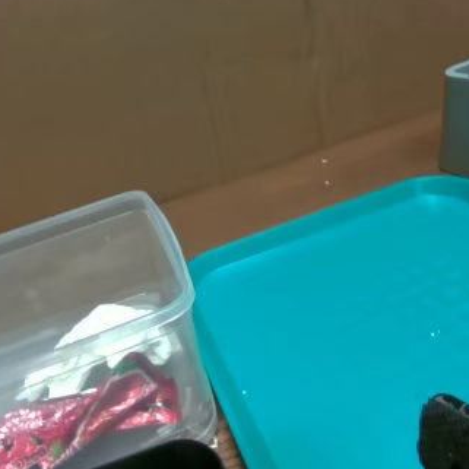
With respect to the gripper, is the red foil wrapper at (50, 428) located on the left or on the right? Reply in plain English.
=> For alignment with the red foil wrapper at (50, 428), the direction of travel is left.
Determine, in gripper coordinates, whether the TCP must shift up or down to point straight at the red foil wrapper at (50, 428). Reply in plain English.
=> In the gripper frame, pointing straight at the red foil wrapper at (50, 428) requires the gripper to move down.
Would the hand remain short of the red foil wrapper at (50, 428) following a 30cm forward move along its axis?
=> no
